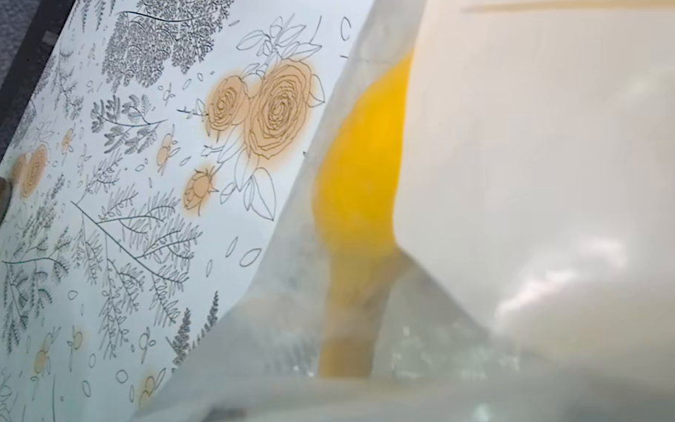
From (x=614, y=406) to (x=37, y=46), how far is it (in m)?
0.571

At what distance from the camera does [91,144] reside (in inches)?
13.57

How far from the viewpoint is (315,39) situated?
207 millimetres

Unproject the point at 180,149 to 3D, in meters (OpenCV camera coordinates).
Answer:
(-0.079, -0.031, 0.263)

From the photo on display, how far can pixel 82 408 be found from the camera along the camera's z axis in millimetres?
266

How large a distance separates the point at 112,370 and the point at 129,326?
0.019 meters

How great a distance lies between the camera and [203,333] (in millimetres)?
213

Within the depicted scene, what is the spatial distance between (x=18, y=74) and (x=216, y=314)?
42.6cm

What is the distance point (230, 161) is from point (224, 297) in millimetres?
56

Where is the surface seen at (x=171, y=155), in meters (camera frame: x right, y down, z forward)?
(-0.084, -0.029, 0.268)

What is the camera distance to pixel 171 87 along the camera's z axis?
289 mm

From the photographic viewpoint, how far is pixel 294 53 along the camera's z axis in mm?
216

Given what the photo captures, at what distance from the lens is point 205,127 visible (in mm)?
252

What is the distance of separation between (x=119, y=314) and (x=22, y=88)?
0.356 m

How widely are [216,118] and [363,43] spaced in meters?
0.094

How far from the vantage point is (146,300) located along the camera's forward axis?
25.0 cm

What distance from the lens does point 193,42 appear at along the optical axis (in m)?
0.283

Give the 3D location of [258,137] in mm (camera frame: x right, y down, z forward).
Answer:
(-33, -31, 220)
